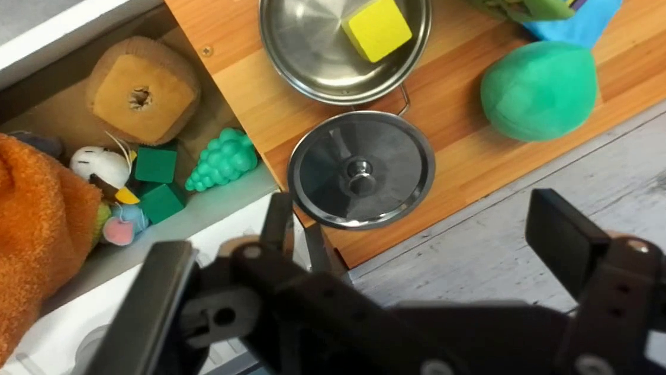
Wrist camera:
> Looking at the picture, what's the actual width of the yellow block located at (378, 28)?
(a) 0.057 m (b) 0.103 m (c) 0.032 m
(c) 0.032 m
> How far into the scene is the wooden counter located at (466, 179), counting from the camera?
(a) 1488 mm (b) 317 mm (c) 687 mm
(b) 317 mm
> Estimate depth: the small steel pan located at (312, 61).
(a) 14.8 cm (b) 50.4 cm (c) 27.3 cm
(c) 27.3 cm
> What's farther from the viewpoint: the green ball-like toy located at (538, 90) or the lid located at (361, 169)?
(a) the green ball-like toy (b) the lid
(b) the lid
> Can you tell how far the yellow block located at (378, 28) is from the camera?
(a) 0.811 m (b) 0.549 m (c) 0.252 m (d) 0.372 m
(c) 0.252 m
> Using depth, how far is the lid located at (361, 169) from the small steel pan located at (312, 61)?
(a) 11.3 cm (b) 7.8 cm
(b) 7.8 cm
